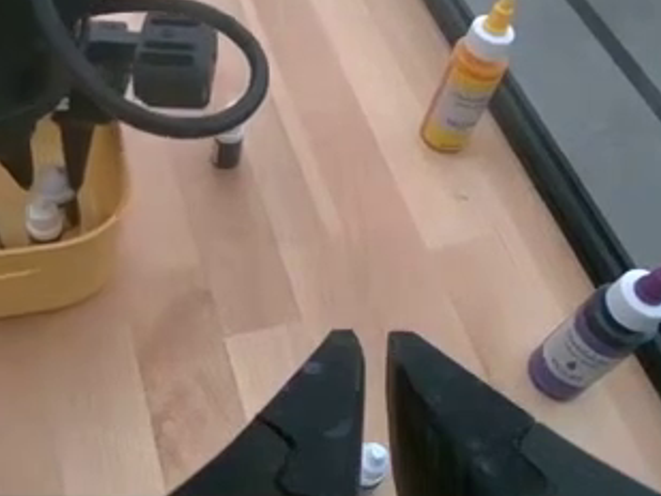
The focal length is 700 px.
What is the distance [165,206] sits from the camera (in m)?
0.423

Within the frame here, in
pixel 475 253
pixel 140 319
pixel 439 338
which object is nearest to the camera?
pixel 140 319

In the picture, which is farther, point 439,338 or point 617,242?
point 617,242

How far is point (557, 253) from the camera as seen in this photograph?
46.5 cm

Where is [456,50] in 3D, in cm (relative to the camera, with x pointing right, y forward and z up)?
(8.0, 45.1, 12.6)

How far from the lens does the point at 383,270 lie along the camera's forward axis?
1.405ft

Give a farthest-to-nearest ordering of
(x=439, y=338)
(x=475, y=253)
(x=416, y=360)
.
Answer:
(x=475, y=253) → (x=439, y=338) → (x=416, y=360)

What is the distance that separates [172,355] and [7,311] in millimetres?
86

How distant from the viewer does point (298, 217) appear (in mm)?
439

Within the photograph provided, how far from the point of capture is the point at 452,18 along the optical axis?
0.569 metres

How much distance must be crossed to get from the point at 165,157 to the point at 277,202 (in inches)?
3.06

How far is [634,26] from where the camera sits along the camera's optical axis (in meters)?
2.128

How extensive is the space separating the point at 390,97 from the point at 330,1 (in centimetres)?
11.3

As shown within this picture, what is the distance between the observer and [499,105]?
524 mm

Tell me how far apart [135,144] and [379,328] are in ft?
0.641

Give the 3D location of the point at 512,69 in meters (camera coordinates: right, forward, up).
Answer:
(0.487, 1.900, 0.479)

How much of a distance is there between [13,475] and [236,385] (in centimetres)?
11.5

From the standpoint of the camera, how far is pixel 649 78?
1.989 m

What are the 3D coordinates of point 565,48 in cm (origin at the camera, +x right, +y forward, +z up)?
(66.1, 199.7, 56.3)

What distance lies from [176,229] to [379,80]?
0.207 meters

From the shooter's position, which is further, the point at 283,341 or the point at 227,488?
the point at 283,341

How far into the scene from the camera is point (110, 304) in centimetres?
37.7

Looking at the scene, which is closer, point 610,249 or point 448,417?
point 448,417
